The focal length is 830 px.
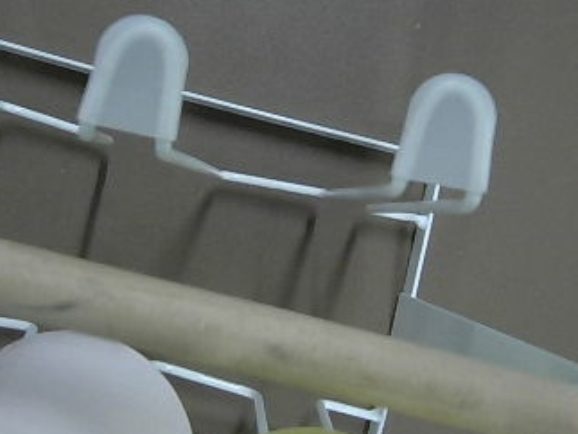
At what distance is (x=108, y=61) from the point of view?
0.561 ft

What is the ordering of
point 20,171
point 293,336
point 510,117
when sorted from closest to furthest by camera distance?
1. point 293,336
2. point 20,171
3. point 510,117

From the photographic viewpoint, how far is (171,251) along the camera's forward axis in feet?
1.073

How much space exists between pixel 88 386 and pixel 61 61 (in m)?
0.153

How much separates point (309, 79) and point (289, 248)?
0.225ft

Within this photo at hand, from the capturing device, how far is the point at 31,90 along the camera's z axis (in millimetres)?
321

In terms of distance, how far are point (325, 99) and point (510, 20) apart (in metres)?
0.085

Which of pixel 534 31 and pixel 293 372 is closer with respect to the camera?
pixel 293 372

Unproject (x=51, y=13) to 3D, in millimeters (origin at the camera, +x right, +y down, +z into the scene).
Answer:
(-94, -80, 323)

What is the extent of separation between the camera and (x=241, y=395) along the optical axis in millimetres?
328

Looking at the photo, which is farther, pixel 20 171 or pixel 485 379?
pixel 20 171

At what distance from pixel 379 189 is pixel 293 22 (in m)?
0.077

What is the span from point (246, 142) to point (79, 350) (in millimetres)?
128

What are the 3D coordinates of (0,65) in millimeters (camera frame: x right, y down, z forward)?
(-112, -59, 319)

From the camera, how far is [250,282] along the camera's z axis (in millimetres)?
331

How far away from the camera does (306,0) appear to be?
1.096ft

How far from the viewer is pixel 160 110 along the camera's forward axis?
173mm

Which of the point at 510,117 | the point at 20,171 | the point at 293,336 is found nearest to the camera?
the point at 293,336

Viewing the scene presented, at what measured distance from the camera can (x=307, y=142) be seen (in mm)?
333

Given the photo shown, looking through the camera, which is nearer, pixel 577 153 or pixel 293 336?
pixel 293 336

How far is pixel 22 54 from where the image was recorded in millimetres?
318

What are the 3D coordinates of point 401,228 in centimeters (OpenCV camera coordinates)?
(4.5, 0.5, 33.8)

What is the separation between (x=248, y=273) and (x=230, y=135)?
55 mm
